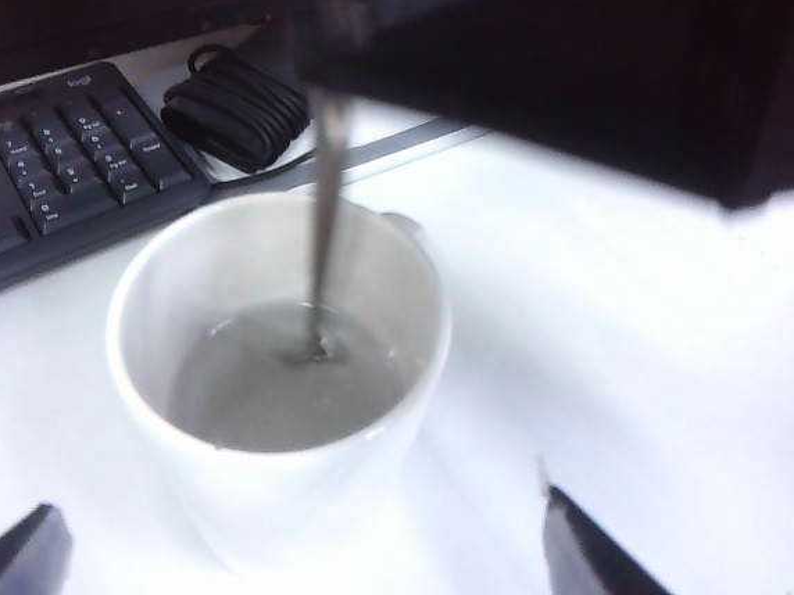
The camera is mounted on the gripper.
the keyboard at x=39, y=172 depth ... 31.5cm
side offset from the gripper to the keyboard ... left: 15.3cm
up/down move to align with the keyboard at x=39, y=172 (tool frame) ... down: 3.4cm
